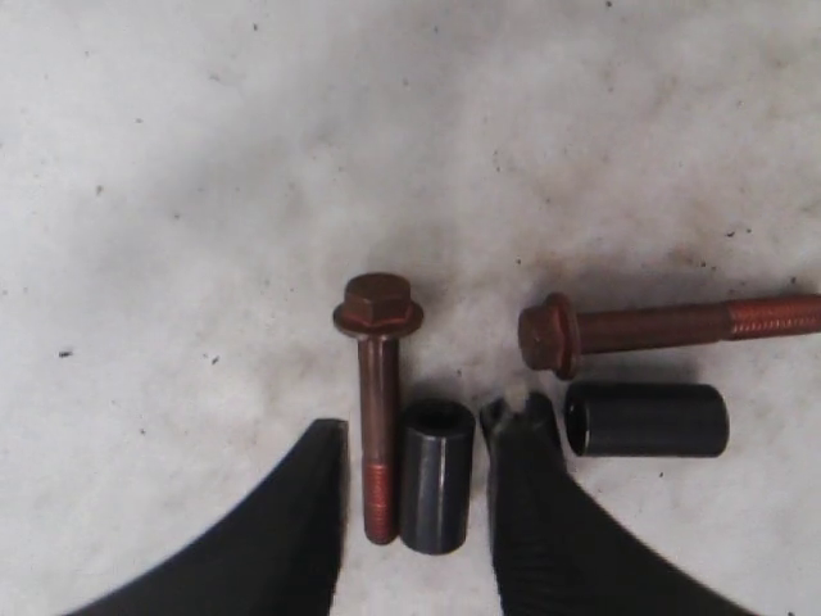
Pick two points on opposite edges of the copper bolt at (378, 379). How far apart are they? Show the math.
Real size ≈ 6.6 cm
Edge pixels: (378, 273), (378, 543)
Apparent size = 543 - 273 = 270 px
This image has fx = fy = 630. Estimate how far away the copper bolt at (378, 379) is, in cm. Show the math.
Distance from the camera = focal length × real size / apparent size = 630 × 6.6 / 270 = 15.4 cm
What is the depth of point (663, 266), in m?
0.150
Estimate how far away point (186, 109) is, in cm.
13.4
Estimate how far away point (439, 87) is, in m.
0.135
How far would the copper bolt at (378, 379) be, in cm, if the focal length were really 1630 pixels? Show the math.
Distance from the camera = focal length × real size / apparent size = 1630 × 6.6 / 270 = 39.8 cm
